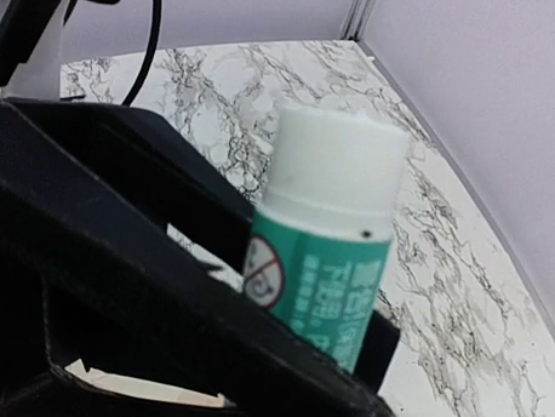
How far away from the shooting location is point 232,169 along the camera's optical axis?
519 mm

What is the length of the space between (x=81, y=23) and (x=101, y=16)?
0.03 meters

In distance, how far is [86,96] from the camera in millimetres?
548

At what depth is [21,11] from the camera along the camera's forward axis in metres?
0.07

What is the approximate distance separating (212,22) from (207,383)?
2.471 ft

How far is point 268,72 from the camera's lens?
0.66 metres

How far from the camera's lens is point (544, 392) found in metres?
0.42

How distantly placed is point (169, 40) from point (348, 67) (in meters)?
0.33

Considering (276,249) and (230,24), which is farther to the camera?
(230,24)

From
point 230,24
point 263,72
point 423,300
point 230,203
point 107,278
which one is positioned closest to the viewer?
point 107,278

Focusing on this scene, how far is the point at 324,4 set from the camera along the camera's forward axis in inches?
29.96

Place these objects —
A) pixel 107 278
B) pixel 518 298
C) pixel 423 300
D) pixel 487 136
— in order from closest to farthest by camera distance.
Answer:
1. pixel 107 278
2. pixel 423 300
3. pixel 518 298
4. pixel 487 136

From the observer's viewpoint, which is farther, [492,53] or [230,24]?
[230,24]

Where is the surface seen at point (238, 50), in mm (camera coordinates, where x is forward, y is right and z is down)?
(678, -66, -270)

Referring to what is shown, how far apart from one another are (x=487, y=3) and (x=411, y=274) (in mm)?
416

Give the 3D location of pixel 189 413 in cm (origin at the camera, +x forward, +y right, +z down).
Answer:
(5.7, -1.3, 3.1)

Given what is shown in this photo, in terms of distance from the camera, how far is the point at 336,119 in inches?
1.88

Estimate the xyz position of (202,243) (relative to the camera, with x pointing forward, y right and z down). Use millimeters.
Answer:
(83, -15, 7)

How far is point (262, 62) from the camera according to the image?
26.35 inches

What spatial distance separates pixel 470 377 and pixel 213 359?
0.47m

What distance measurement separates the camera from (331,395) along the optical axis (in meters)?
0.05

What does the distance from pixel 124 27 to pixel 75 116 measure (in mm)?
645

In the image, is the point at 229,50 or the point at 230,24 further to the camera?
the point at 230,24
